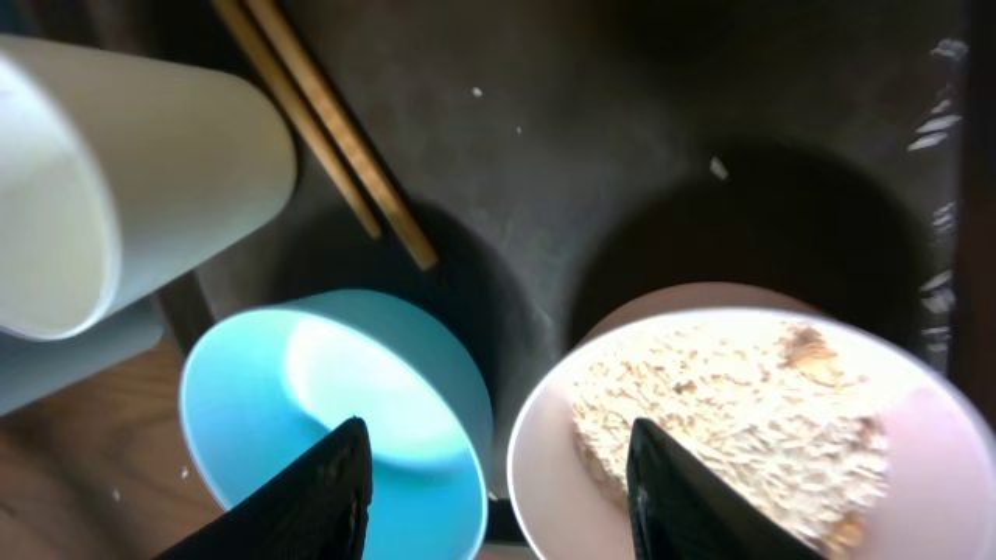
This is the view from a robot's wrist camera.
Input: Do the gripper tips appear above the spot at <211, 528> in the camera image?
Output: Yes.
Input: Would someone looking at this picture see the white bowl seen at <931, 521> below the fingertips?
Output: Yes.
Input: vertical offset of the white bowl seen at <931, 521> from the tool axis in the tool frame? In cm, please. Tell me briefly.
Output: Move 4.4 cm down.
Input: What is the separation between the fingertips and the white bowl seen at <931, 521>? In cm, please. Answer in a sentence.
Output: The white bowl seen at <931, 521> lies roughly 12.8 cm from the fingertips.
